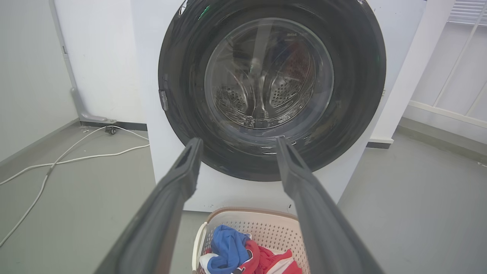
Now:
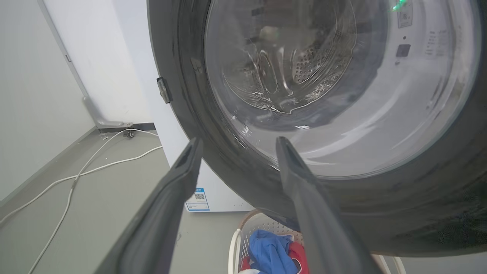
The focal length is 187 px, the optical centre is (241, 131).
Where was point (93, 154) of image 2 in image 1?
[71, 145]
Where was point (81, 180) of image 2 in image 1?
[57, 168]
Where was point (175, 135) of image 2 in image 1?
[164, 138]
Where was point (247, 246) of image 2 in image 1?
[211, 237]
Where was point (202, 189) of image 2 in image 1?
hidden
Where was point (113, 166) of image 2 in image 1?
[91, 159]
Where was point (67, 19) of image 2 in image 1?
[73, 14]
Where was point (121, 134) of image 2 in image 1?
[103, 129]
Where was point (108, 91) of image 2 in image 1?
[98, 87]
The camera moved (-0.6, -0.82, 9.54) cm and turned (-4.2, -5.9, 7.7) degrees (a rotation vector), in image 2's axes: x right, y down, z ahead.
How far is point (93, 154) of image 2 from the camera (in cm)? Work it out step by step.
Same point in image 1: (71, 145)
Lens distortion: too large to triangulate
Depth by eye ≈ 97.1 cm
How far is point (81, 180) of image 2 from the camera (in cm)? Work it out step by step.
Same point in image 1: (57, 168)
Lens distortion: too large to triangulate
Depth by eye ≈ 81.7 cm
